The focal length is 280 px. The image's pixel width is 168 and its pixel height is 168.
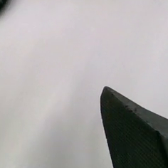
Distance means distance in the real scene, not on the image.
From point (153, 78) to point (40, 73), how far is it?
0.327 feet

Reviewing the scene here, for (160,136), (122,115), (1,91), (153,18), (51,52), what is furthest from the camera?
(153,18)

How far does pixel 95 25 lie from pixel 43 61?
2.57 inches

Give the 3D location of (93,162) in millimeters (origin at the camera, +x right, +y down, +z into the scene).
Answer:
(6, 58, 219)

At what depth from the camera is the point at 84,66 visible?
25.5 cm

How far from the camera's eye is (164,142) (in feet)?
0.292

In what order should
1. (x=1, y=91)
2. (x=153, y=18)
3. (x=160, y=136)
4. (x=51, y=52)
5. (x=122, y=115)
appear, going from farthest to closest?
(x=153, y=18) → (x=51, y=52) → (x=1, y=91) → (x=122, y=115) → (x=160, y=136)

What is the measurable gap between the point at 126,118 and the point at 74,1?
0.197m

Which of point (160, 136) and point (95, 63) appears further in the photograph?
point (95, 63)

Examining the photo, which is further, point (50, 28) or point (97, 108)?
point (50, 28)

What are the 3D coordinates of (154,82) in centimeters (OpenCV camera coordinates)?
(6.0, -0.2, 25.9)

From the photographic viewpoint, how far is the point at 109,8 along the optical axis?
29.0 centimetres

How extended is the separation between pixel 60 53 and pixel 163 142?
17.9 centimetres

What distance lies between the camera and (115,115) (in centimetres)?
13.3

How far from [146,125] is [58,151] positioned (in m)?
0.128

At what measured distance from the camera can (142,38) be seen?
27.9cm

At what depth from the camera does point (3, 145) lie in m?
0.211

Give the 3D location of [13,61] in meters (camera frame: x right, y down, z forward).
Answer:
(-0.063, -0.020, 0.245)

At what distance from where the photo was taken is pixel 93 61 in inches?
10.19

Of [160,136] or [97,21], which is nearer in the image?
[160,136]

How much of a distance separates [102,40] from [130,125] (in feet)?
0.543

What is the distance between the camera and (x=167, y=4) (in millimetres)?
304

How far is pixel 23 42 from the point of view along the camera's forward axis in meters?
0.256
